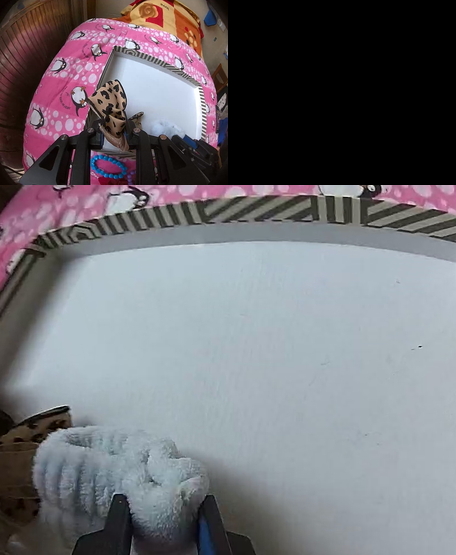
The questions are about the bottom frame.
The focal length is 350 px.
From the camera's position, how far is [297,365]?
158mm

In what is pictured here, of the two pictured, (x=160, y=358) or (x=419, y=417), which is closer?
(x=419, y=417)

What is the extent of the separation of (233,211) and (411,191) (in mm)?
135

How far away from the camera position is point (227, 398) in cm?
15.7

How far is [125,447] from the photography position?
113mm

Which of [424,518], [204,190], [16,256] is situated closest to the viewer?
[424,518]

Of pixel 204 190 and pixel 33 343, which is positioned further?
pixel 204 190

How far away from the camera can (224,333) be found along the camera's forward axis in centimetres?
17.6

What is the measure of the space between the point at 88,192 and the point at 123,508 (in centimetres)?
31.1

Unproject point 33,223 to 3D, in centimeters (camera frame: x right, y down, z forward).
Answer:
(-18.4, -15.4, 28.8)

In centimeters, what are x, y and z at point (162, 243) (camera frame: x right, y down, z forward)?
(-4.1, -8.6, 22.2)

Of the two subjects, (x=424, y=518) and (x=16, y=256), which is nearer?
(x=424, y=518)

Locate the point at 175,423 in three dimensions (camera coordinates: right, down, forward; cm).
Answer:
(-2.3, 2.5, 15.6)

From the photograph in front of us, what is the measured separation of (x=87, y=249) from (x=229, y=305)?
0.129 meters

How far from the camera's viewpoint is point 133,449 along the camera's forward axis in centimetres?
11.1

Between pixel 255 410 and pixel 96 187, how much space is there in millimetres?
279

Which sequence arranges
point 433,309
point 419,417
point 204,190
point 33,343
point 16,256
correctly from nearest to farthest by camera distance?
point 419,417
point 433,309
point 33,343
point 204,190
point 16,256

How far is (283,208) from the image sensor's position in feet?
0.599

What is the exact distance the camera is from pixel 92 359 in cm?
18.7

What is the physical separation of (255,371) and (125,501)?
86 mm

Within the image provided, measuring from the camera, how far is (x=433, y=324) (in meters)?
0.154

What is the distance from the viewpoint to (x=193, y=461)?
10.8cm

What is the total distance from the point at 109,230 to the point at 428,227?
20.2 cm
